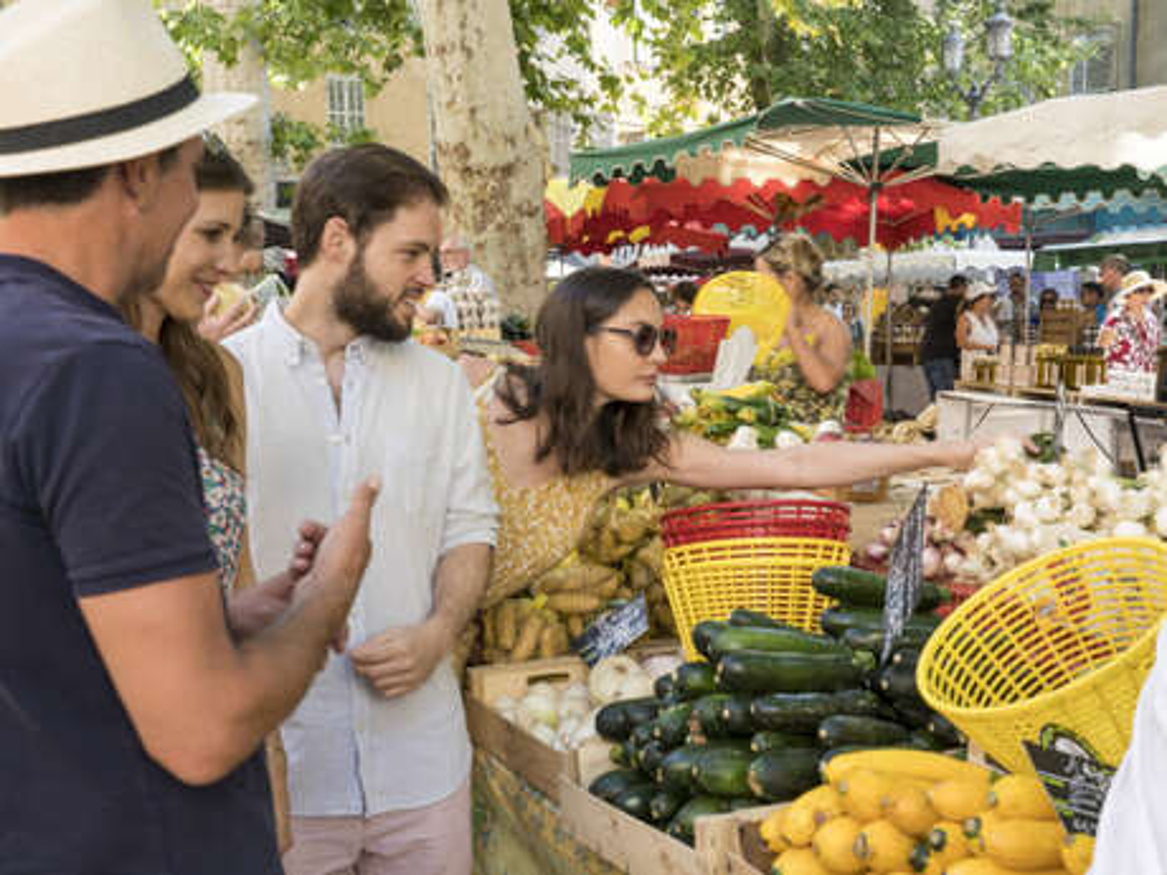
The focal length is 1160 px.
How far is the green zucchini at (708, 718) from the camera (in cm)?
256.2
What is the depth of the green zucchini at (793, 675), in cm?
251.2
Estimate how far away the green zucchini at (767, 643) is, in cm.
261.5
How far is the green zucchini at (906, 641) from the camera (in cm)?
250.6
